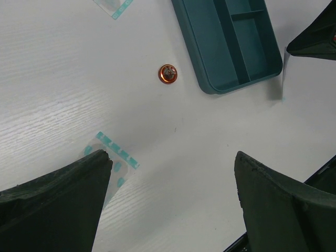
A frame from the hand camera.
The range from the camera to the teal-printed plaster packet @ (285, 65) is 394 millimeters.
The range from the camera to the small copper disc @ (168, 73) is 307 millimeters.
The range from the camera to the surface at (18, 46) is 250 millimeters.
The range from the camera to the surface at (44, 234) is 80 millimeters.
